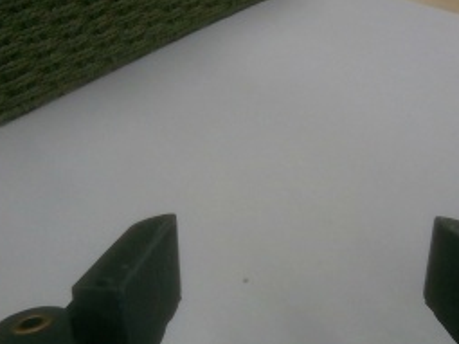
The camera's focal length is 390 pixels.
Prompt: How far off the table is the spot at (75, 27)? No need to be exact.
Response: ~5cm

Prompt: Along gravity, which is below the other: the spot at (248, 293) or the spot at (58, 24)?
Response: the spot at (248, 293)

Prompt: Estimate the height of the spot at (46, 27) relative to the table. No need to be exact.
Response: ~5cm

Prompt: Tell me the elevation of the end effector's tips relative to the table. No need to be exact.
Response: ~9cm

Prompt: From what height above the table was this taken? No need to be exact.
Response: ~18cm

